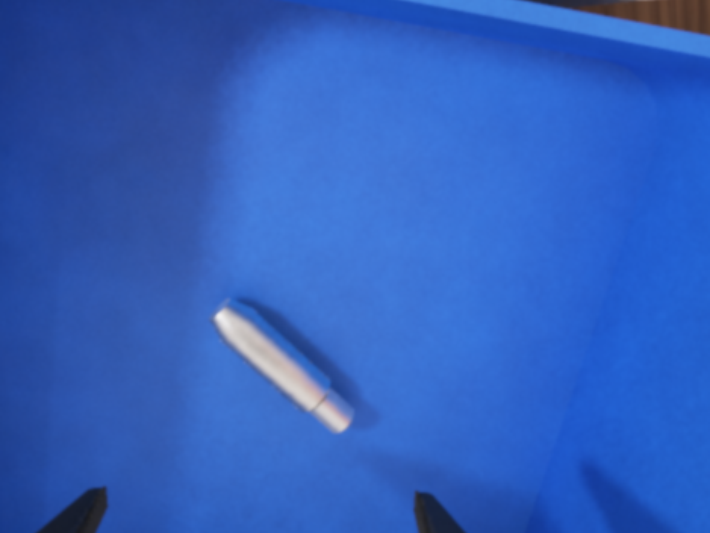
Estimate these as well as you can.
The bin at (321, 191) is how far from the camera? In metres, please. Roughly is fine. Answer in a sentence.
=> The distance from the camera to the bin at (321, 191) is 0.19 m.
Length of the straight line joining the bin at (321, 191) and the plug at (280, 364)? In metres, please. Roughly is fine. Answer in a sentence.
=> The distance from the bin at (321, 191) to the plug at (280, 364) is 0.05 m.
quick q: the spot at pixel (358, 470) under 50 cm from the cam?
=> Yes
